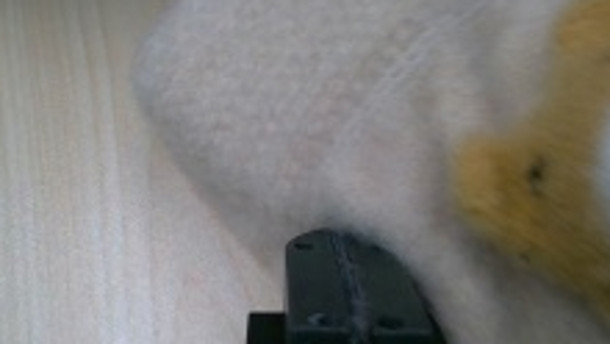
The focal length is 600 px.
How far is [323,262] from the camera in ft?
0.30

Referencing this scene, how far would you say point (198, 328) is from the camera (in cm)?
12.6

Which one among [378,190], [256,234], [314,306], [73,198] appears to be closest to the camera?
[314,306]

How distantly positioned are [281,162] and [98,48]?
9.0cm

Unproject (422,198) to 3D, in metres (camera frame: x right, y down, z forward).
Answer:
(0.019, 0.004, 0.097)

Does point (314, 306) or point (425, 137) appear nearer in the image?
point (314, 306)

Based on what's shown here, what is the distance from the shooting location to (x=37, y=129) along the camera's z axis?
159 millimetres

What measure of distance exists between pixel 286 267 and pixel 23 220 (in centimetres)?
8.6

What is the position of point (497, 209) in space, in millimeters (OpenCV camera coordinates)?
(35, 7, 110)

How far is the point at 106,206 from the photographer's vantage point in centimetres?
14.4

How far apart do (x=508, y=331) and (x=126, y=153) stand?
0.10 metres

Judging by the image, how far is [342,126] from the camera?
10.3 centimetres

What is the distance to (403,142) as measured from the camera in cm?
10.0

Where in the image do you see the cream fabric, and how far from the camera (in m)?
(339, 79), 0.123 m

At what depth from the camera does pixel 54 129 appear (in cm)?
15.8

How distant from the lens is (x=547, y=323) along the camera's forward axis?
0.309ft

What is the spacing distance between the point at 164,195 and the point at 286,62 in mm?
45

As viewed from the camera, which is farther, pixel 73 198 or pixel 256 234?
pixel 73 198
